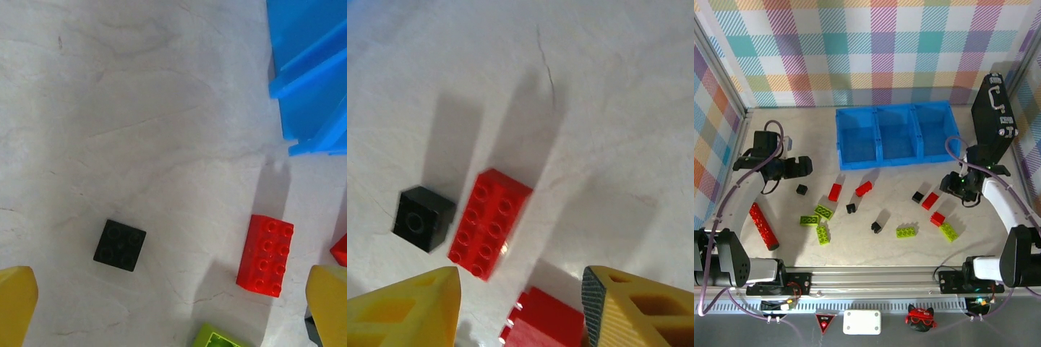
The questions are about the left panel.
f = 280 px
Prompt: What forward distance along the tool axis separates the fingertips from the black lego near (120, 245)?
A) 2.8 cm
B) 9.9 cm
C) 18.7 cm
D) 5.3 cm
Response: B

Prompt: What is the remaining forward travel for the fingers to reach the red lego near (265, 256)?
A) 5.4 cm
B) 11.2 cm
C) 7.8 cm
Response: B

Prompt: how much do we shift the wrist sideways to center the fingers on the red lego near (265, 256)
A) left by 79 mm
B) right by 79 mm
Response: B

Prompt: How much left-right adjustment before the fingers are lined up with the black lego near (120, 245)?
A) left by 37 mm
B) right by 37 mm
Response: A

